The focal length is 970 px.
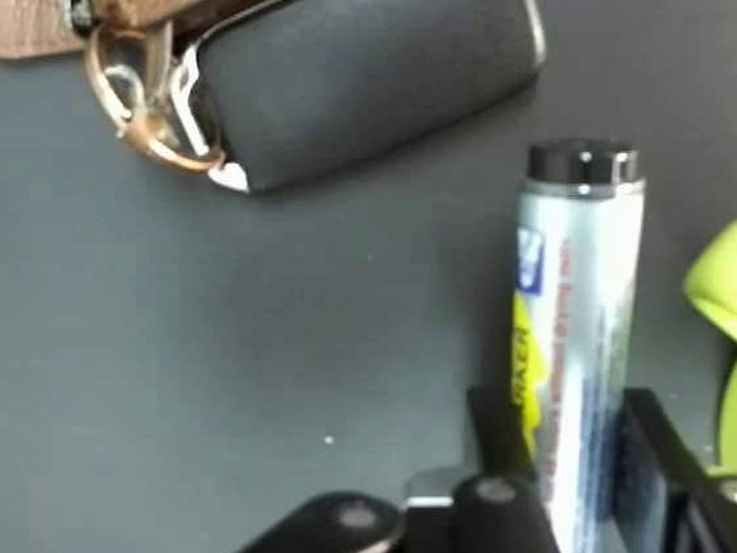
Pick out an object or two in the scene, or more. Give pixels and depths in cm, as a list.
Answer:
- silver marker (582, 300): 15.5 cm

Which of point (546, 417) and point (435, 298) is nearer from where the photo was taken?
point (546, 417)

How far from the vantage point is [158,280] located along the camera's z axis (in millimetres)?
217

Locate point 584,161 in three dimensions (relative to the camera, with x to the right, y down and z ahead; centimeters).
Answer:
(3.4, -1.8, 15.3)

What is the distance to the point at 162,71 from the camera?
0.18 meters

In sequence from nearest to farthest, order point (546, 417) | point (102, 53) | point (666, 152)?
point (546, 417) → point (102, 53) → point (666, 152)

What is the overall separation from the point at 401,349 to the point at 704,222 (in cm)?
7.3

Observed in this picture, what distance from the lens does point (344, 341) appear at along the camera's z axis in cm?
21.9

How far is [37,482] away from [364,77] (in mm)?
120

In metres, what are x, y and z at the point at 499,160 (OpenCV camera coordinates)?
(0.028, -0.025, 0.212)

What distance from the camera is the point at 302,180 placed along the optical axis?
19.9 centimetres

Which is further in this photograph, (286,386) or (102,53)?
(286,386)

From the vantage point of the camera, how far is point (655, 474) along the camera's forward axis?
0.453ft

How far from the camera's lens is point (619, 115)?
210 mm

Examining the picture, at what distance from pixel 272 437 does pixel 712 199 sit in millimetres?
113

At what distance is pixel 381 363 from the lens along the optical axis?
0.723 ft

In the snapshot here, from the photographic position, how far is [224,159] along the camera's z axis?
0.20 metres
